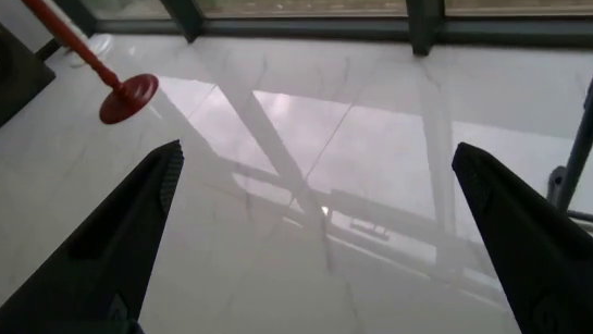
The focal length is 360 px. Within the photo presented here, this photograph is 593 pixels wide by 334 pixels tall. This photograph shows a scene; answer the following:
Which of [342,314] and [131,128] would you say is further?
[131,128]

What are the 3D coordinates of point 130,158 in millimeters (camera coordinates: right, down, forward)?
(-752, -39, 1566)

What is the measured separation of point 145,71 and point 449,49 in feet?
5.257

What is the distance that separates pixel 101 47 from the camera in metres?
2.440

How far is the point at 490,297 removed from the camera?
2.653 ft

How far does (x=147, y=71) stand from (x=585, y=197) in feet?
6.575

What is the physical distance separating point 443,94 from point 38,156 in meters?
2.067

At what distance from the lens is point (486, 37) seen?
117.6 centimetres

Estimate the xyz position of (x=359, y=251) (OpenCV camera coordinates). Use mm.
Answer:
(171, 231, 968)

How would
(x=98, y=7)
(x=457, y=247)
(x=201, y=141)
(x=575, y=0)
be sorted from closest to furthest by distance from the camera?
1. (x=457, y=247)
2. (x=575, y=0)
3. (x=201, y=141)
4. (x=98, y=7)

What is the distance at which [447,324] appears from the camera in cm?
81.3

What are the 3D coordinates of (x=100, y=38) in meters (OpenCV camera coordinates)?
(-1.476, -0.968, 2.577)

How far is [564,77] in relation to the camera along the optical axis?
100.8 centimetres

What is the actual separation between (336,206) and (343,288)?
0.785 ft

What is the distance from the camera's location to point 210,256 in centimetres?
114.4

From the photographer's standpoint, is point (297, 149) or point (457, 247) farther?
point (297, 149)

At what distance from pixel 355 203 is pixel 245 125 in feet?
1.902

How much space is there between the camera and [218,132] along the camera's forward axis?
1.437 metres

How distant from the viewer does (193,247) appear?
118.4 centimetres

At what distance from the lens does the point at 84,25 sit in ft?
8.724

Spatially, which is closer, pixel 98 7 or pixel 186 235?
pixel 186 235

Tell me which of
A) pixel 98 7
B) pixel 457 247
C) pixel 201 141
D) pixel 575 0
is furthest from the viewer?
pixel 98 7

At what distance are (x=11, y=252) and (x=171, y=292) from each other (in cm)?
94.6
